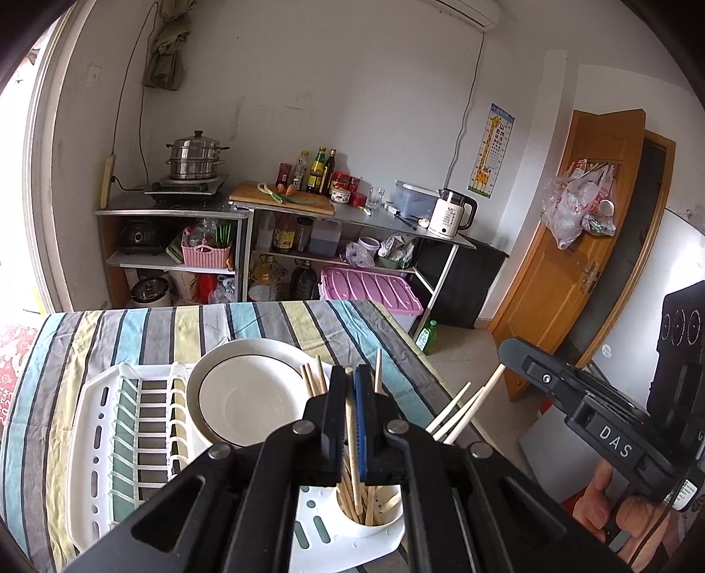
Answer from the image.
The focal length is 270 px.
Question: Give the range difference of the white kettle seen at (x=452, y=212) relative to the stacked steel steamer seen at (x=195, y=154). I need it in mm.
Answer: 290

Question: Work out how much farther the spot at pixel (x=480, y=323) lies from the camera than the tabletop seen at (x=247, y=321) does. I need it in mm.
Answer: 1611

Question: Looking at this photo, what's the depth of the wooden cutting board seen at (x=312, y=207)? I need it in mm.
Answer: 1045

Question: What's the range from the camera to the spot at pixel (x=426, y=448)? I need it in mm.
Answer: 68

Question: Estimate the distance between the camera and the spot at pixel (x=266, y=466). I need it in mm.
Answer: 61

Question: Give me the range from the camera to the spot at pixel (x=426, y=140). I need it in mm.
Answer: 1368

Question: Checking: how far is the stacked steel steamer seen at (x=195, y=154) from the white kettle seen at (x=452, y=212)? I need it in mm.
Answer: 1206

